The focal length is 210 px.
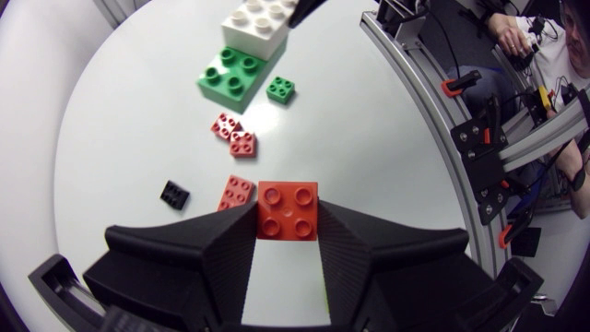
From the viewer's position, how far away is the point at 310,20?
0.371 meters

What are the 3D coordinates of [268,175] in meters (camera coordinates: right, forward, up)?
(-0.021, 0.273, -0.034)

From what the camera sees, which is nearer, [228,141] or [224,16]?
[228,141]

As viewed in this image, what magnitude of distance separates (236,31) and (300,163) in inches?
7.85

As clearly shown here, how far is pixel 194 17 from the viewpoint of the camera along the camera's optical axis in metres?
0.409

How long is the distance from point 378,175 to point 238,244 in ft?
0.787

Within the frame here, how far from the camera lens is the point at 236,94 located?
0.109 m

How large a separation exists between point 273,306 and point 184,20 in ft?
2.001

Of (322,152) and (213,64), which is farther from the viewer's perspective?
(322,152)

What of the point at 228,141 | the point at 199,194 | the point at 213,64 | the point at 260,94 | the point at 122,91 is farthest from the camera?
the point at 122,91

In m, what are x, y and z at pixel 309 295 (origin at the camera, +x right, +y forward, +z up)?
(0.031, 0.219, -0.184)

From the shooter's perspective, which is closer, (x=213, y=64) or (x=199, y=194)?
(x=213, y=64)

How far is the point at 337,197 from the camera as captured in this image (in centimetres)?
25.8

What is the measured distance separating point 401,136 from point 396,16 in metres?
0.207

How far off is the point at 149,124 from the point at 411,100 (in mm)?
452

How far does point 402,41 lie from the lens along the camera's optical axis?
29.0cm

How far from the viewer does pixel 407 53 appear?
0.291m

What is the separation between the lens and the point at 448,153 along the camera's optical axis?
24.8cm

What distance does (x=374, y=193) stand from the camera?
25.6 cm

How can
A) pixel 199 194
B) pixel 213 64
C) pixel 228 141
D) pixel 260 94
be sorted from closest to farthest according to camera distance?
pixel 213 64
pixel 199 194
pixel 228 141
pixel 260 94

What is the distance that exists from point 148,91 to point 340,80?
0.359 metres

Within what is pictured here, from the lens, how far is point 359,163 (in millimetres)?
270

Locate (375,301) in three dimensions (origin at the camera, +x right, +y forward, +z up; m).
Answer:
(0.019, 0.033, -0.032)
